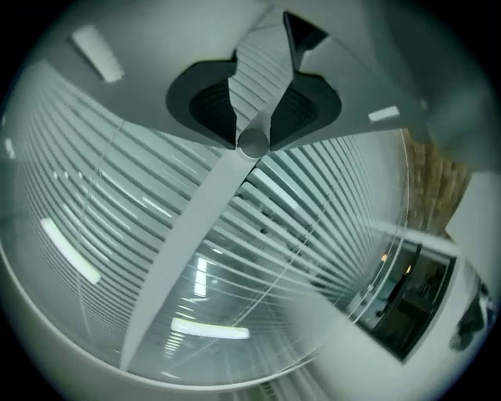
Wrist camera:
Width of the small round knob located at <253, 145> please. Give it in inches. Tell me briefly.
The true width of the small round knob located at <253, 145> is 1.0 inches.

